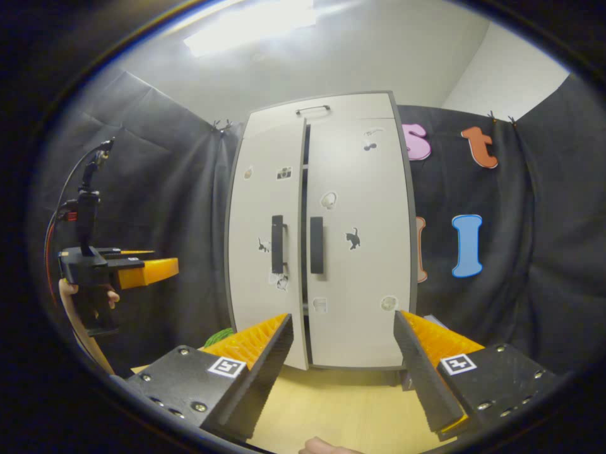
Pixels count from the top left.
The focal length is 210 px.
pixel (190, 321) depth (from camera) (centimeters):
90
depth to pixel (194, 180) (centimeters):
101
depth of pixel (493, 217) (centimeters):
62
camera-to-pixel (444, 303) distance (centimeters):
69
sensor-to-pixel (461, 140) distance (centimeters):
68
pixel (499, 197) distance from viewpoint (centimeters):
61
